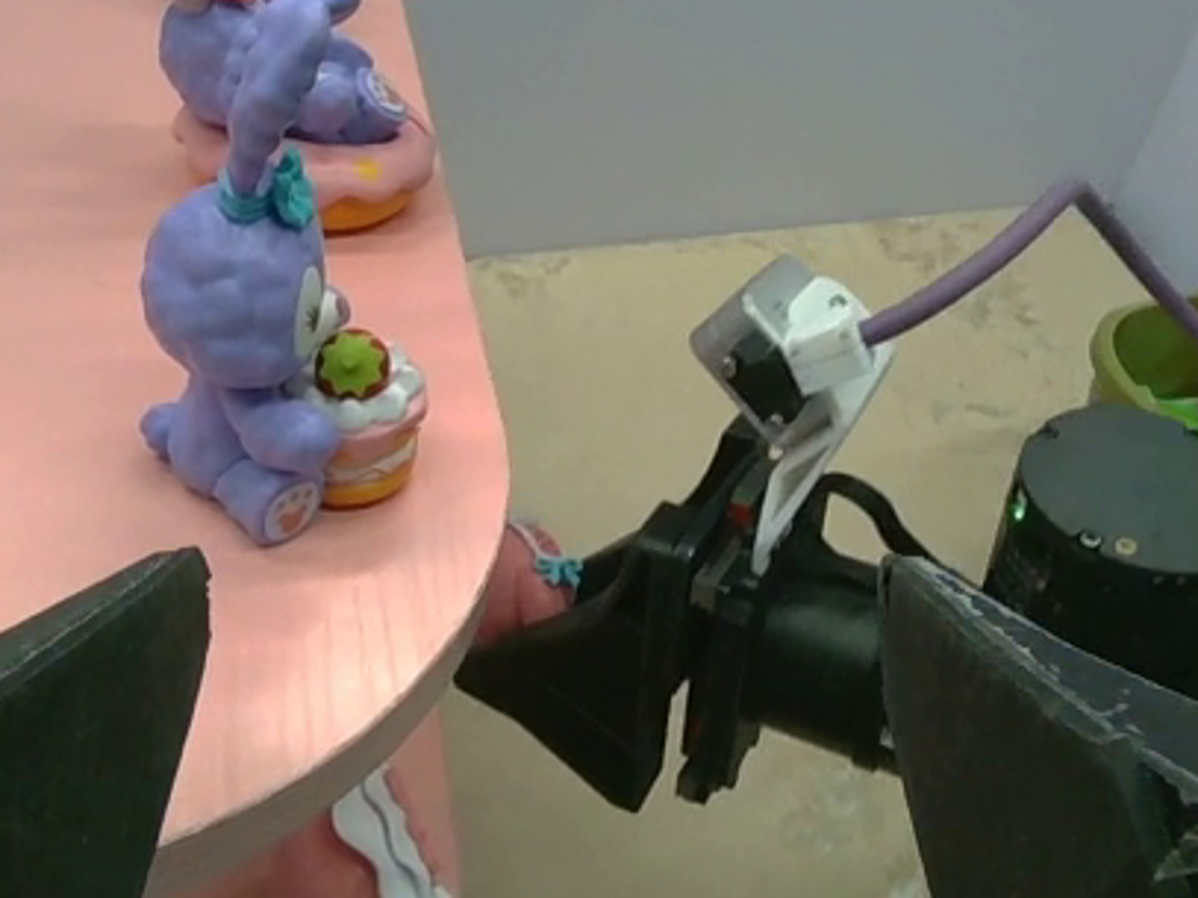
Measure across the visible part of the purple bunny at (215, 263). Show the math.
True span ≈ 2.7 cm
Edges: (145, 263), (322, 263)
Apparent span = 322 - 145 = 177 px
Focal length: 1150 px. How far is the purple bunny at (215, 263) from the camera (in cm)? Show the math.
Distance = focal length × true span / apparent span = 1150 × 2.7 / 177 = 17.5 cm
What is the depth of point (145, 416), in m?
0.204
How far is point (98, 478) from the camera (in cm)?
20.1
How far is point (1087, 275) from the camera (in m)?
1.019
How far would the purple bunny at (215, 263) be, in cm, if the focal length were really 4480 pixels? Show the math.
Distance = focal length × true span / apparent span = 4480 × 2.7 / 177 = 68.3 cm
